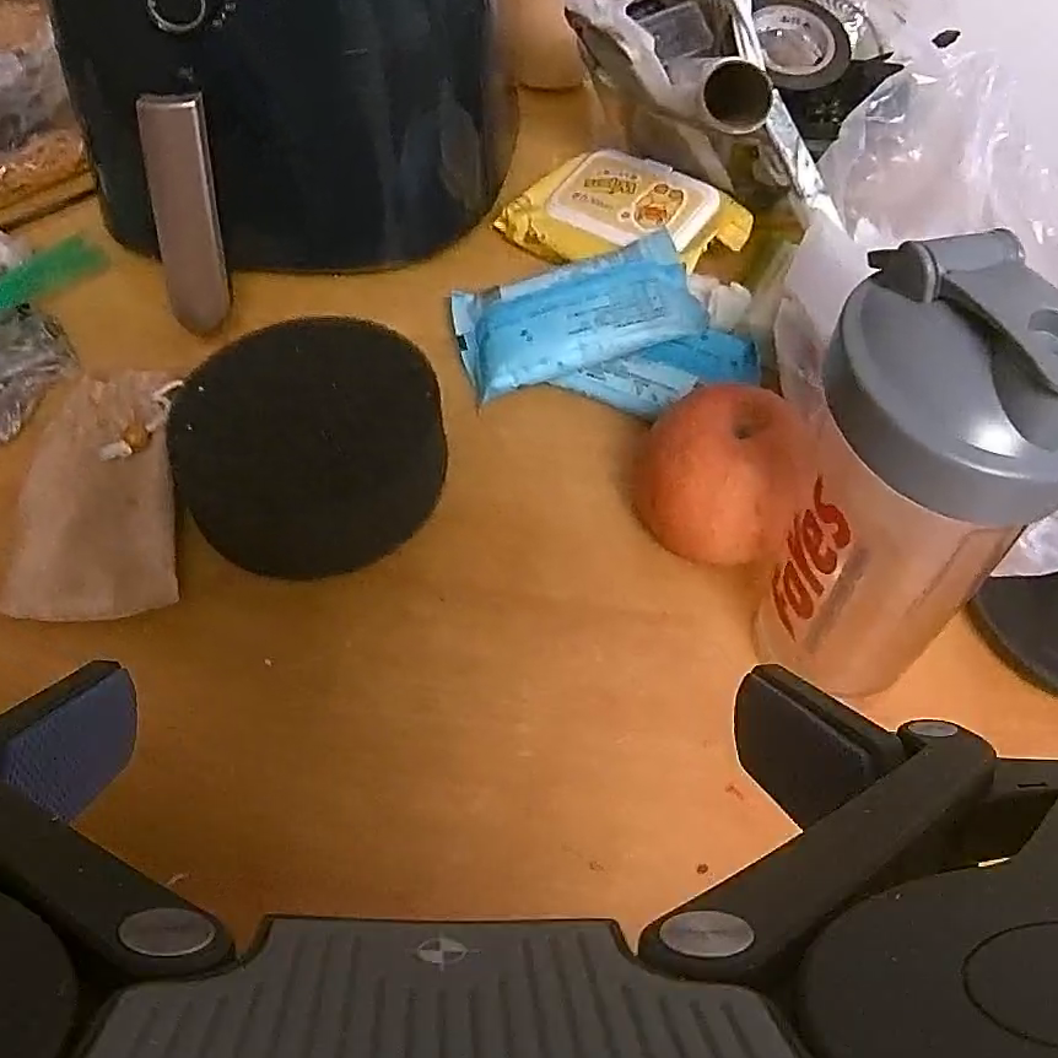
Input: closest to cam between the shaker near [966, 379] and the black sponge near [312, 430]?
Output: the shaker
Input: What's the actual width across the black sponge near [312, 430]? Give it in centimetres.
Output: 11.7 centimetres
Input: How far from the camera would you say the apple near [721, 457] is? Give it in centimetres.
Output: 34.8 centimetres
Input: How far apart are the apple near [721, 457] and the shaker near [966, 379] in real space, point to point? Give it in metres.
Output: 0.142 metres
